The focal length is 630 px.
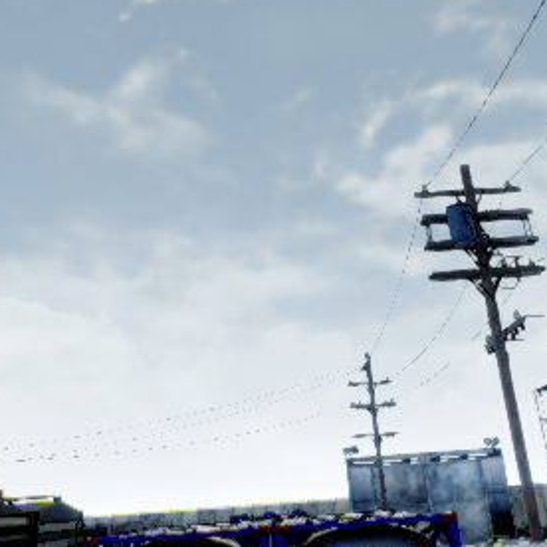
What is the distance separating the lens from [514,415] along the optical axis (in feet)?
39.5

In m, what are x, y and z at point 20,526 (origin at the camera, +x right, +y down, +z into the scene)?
(-5.20, 5.18, 13.73)

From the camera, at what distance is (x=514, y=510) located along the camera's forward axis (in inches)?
1848

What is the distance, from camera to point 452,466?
47778 millimetres

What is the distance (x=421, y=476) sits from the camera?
47617 millimetres

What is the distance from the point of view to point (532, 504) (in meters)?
11.5

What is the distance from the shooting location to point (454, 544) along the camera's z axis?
1035 centimetres

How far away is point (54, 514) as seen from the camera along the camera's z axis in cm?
1570

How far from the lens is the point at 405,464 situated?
47905 millimetres

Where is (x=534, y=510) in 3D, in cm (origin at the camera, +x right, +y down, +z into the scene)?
(467, 418, 1151)

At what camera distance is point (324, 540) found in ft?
34.9
